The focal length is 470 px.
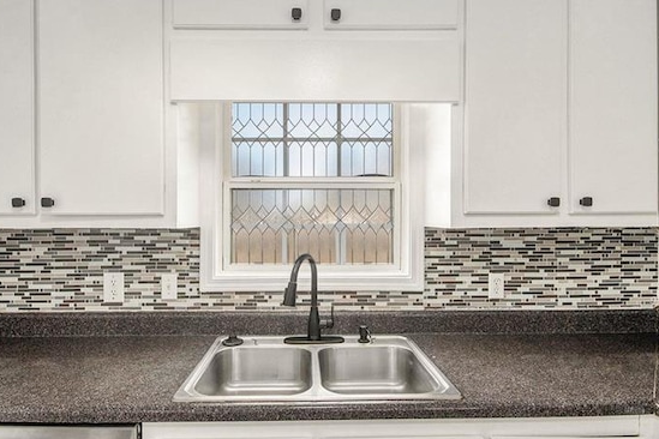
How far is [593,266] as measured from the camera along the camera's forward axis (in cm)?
205

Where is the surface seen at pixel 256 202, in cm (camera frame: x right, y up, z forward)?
(-32, 8, 207)

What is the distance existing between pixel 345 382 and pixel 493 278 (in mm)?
762

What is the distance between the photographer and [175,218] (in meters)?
1.65

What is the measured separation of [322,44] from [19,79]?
105cm

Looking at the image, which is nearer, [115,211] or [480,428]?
[480,428]

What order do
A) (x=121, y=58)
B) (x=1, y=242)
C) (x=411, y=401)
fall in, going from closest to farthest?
(x=411, y=401)
(x=121, y=58)
(x=1, y=242)

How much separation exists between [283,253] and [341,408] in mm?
898

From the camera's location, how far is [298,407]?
128 cm

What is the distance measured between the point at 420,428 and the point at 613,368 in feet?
2.37

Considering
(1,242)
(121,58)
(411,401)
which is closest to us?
(411,401)

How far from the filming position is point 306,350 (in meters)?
1.79

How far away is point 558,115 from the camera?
1.70 meters

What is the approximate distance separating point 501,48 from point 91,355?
1.80m

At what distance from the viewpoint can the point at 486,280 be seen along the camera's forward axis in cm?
203

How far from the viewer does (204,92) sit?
1.62 metres

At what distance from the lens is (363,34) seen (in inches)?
65.3

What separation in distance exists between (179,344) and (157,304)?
0.79 ft

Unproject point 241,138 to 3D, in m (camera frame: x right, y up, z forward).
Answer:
(-0.38, 0.35, 2.06)

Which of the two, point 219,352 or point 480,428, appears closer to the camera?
point 480,428

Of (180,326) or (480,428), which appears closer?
(480,428)

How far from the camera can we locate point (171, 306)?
1.95 metres

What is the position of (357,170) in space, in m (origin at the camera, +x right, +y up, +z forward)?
(0.12, 0.21, 2.09)
